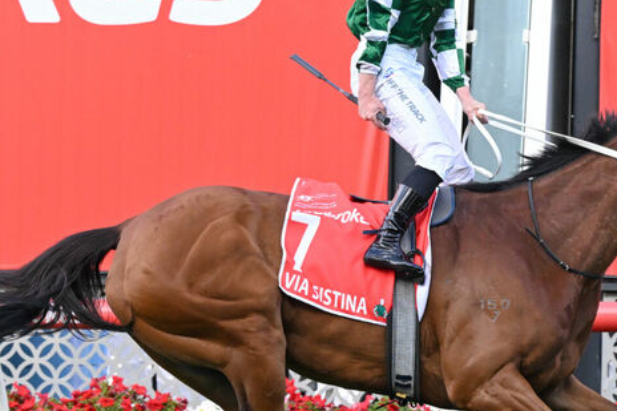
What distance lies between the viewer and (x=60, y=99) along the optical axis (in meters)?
15.2

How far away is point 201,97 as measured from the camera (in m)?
15.0

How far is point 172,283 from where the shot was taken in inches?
363

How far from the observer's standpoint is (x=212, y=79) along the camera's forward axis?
15.0 meters

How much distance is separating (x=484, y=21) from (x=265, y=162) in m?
1.43

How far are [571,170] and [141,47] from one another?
5830 mm

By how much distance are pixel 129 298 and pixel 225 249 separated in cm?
35

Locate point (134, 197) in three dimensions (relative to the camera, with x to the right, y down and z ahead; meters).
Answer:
(-0.90, -0.04, 14.97)

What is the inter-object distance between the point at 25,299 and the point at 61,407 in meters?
2.29

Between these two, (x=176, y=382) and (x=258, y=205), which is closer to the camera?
(x=258, y=205)

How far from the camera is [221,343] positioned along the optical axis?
366 inches

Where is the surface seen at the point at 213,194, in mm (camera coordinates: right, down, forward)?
(-313, -35, 9533)

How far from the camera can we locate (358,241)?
9.21 meters

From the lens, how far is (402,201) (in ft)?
29.8

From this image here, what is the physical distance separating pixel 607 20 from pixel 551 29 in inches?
22.6

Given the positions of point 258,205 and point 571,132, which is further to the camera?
point 571,132

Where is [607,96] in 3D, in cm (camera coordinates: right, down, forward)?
(149, -54, 1438)

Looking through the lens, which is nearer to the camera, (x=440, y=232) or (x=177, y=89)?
(x=440, y=232)

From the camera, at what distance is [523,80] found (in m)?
15.1

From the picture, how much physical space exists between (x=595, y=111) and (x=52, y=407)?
3927mm

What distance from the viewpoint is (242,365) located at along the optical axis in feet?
30.2
